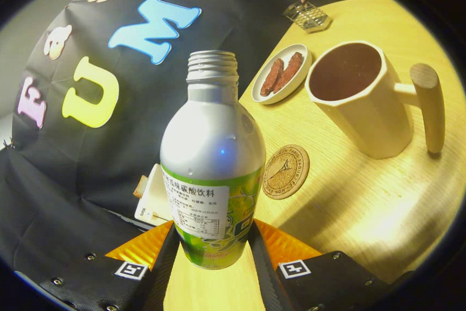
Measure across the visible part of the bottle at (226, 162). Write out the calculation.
Physical span ≈ 5.3 cm
Edges: (160, 148), (262, 170)
Apparent span = sqrt((262 - 160)^2 + (170 - 148)^2) = 104 px
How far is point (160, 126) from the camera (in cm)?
64.8
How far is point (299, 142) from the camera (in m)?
0.268
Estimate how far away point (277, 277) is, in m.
0.061
